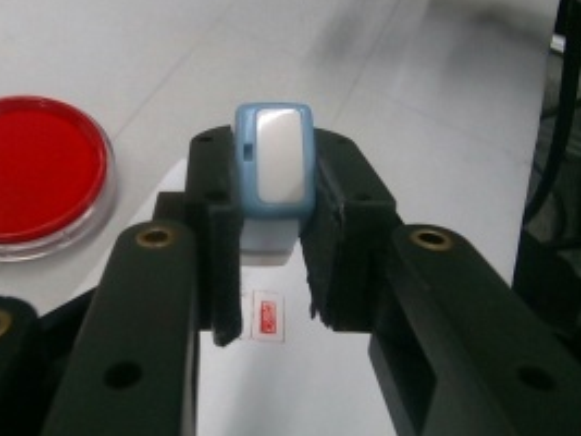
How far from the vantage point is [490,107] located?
295 mm

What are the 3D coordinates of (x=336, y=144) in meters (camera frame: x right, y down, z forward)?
(0.010, -0.016, 0.108)

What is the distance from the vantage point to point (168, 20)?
274mm

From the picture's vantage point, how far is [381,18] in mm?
319

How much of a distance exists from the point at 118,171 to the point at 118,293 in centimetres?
16.3

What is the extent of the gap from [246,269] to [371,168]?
0.115m

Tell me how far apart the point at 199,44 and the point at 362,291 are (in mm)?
221

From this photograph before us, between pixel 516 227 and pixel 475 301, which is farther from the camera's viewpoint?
pixel 516 227

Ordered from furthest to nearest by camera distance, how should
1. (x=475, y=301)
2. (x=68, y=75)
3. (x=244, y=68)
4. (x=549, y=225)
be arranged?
1. (x=549, y=225)
2. (x=244, y=68)
3. (x=68, y=75)
4. (x=475, y=301)

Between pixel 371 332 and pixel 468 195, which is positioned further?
pixel 468 195

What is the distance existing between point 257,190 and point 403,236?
1.25 inches

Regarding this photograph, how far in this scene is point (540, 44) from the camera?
0.341 metres

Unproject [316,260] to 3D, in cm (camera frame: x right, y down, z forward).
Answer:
(0.5, 0.9, 10.0)

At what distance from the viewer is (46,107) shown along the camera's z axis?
0.672 feet

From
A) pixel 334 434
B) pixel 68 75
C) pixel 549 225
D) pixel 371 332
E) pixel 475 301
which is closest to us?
pixel 475 301

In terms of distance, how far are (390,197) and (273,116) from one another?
3.2cm

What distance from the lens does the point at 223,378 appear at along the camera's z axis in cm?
17.8

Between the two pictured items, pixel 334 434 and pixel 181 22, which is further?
pixel 181 22

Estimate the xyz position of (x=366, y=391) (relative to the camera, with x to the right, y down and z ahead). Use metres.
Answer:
(0.029, 0.068, 0.190)

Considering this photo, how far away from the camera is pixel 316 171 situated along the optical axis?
0.335ft

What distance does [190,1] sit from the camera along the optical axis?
287 mm

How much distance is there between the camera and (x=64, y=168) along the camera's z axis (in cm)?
19.3

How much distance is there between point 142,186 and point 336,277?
14.6 centimetres
